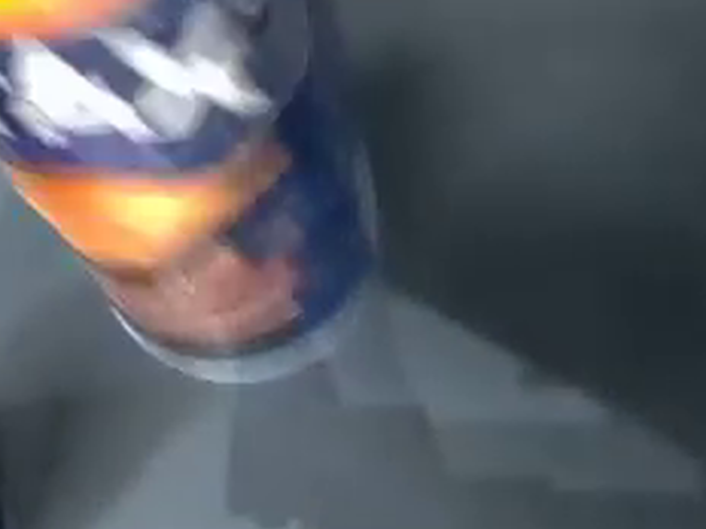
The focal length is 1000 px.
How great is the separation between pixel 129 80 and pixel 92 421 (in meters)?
0.129

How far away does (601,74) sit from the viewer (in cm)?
24.3

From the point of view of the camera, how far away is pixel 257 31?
0.112 meters

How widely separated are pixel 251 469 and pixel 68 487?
0.039m

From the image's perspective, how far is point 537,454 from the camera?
0.212 m

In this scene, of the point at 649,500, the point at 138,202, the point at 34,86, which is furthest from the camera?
the point at 649,500

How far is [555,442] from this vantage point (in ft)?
0.697

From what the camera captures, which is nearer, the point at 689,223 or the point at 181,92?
the point at 181,92

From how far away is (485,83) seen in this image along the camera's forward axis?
9.57 inches

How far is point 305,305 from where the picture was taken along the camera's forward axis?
197 millimetres

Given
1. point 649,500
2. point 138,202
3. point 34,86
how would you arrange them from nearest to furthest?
1. point 34,86
2. point 138,202
3. point 649,500

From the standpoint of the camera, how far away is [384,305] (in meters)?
0.224

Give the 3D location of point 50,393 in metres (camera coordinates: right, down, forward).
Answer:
(-0.067, 0.029, 0.220)

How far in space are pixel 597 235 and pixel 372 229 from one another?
0.050 m

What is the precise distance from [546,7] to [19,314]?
0.148 meters

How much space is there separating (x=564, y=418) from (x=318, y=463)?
0.052m

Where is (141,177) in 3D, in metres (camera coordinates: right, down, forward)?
(-0.027, -0.011, 0.125)

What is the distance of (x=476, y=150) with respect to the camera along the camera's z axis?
237 mm

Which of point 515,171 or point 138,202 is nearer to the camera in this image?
point 138,202

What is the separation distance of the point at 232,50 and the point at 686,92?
161 millimetres

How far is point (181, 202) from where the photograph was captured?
5.26 inches

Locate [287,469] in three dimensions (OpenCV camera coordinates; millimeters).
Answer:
(-14, 43, 212)

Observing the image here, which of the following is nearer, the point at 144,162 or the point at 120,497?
the point at 144,162
